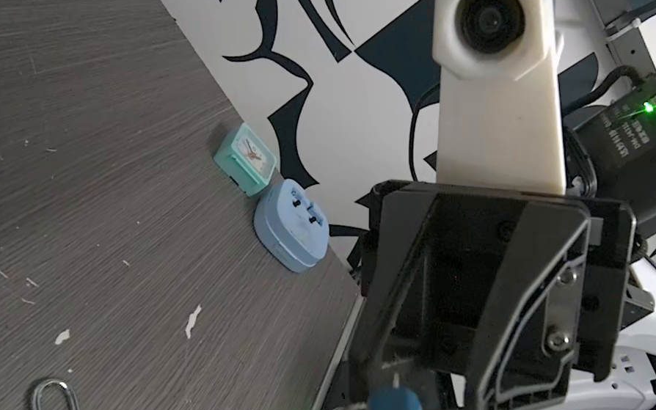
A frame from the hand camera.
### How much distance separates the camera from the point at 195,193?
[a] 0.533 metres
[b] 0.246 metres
[a] 0.533 metres

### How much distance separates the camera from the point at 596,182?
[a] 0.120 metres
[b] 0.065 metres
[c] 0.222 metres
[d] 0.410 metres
[c] 0.222 metres

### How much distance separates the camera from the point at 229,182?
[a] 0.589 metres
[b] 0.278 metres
[a] 0.589 metres

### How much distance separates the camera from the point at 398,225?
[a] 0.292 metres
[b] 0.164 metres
[b] 0.164 metres

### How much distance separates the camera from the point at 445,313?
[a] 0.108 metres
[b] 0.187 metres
[b] 0.187 metres

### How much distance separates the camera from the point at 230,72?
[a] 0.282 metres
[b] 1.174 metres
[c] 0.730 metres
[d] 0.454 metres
[c] 0.730 metres

